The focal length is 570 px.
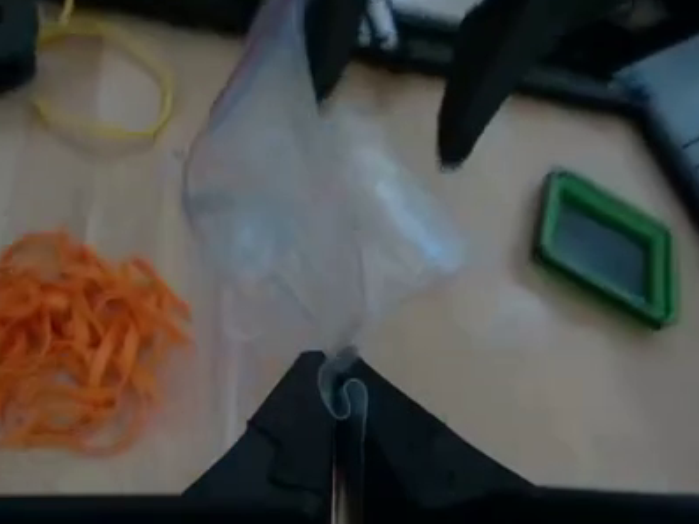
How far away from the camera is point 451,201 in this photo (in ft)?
1.463

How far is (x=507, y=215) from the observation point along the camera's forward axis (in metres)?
0.462

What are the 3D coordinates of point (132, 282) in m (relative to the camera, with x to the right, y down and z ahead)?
(-0.112, 0.010, 0.285)

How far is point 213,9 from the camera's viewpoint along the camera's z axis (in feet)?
1.447

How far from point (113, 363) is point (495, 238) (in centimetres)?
29.1

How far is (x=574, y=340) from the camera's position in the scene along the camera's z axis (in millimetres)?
412

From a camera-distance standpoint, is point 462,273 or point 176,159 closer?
point 176,159

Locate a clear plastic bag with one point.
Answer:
(301,210)

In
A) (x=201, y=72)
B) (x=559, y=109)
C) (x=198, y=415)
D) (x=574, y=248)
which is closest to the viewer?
(x=198, y=415)

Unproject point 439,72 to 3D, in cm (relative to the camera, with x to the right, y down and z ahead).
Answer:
(7.8, -16.9, 53.5)

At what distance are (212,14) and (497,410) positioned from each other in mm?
354

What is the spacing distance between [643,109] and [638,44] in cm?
44.6

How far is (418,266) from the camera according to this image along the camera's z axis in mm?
393

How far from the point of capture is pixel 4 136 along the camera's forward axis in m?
0.319

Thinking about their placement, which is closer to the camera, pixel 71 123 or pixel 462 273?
pixel 71 123

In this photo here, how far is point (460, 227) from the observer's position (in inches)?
17.01

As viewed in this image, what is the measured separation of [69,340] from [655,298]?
0.408m

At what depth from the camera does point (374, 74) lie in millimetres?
504
